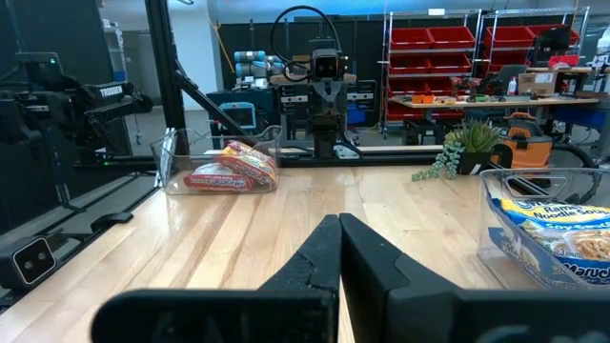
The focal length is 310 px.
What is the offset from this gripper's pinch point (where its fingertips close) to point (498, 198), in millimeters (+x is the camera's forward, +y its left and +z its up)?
(237, -208, -10)

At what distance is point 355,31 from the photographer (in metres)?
4.174

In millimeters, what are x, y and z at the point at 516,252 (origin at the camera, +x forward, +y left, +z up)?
(358, -247, -93)

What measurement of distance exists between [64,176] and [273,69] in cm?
205.3

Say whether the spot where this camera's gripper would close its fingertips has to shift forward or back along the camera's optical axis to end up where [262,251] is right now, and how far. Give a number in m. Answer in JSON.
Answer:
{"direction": "forward", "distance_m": 0.313}

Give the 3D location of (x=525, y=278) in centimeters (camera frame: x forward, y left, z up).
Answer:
(35.0, -25.2, -12.1)

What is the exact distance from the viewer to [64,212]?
8.320 ft

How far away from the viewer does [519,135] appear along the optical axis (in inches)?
99.42

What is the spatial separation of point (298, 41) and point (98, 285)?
461.2 cm

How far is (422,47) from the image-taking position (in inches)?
147.56

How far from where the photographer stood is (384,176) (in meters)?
0.682

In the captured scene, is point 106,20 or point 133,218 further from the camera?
point 106,20

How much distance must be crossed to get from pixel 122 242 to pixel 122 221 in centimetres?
7.1

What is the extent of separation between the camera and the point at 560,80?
2.977 meters

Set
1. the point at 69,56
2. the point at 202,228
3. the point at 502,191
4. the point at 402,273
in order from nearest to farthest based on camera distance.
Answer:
the point at 402,273 → the point at 502,191 → the point at 202,228 → the point at 69,56

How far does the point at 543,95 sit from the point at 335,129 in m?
3.250

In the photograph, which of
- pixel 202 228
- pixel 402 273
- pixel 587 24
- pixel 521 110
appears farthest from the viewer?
pixel 587 24

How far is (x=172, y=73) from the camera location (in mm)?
686

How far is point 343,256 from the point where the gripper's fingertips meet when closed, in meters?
0.023

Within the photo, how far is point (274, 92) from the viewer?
8.814 ft

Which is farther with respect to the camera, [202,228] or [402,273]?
[202,228]

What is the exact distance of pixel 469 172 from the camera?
662mm

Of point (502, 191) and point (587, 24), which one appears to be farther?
point (587, 24)

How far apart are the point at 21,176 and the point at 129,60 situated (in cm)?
193.0

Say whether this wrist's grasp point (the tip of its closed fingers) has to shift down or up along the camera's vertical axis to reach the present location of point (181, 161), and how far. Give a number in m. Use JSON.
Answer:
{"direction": "up", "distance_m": 0.043}

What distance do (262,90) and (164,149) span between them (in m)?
2.153

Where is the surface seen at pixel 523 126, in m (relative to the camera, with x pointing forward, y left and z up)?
(2.550, -1.822, 0.397)
